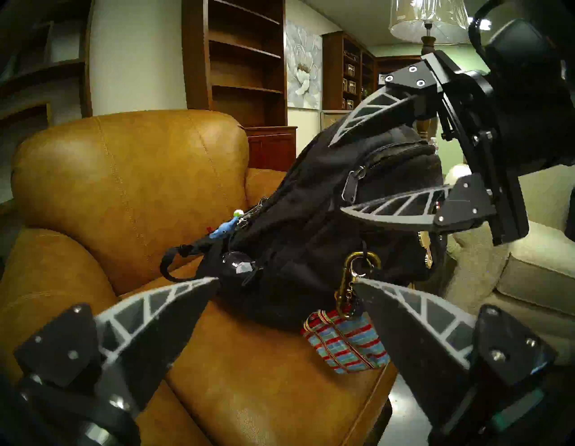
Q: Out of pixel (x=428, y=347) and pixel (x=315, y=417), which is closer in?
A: pixel (x=428, y=347)
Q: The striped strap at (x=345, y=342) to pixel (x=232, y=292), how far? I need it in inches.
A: 7.0 in
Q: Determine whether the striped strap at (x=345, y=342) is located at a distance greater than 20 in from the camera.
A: no
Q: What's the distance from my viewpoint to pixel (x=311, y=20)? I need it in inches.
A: 97.4 in
